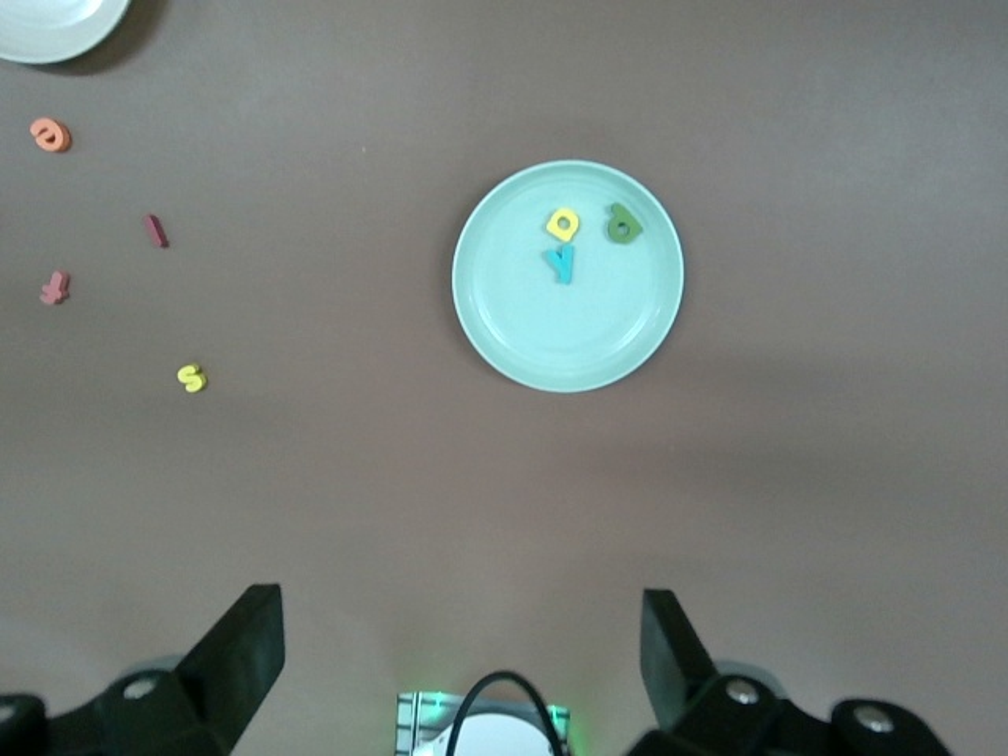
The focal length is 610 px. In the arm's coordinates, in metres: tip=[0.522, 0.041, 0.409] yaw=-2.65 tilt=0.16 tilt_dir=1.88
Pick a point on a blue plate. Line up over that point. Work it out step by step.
Blue plate: at (555, 334)
Spot straight below the gripper: (503, 325)
Gap right in the picture ≈ 0.047 m
Gap up in the picture ≈ -0.009 m
Picture right, in the arm's axes = (cos(yaw), sin(yaw)) = (cos(-2.65), sin(-2.65)) = (-0.882, -0.472)
Picture up, in the arm's axes = (-sin(yaw), cos(yaw)) = (0.472, -0.882)
Move = gap right · picture right + gap up · picture up = 0.047 · (-0.882, -0.472) + (-0.009) · (0.472, -0.882) = (-0.046, -0.014) m
New position = tip + move = (0.522, 0.041) + (-0.046, -0.014) = (0.476, 0.027) m
Distance to move = √((-0.046)² + (-0.014)²) = 0.048 m
Lined up to begin with (within 0.02 m)? 0.048 ≥ 0.02, so no
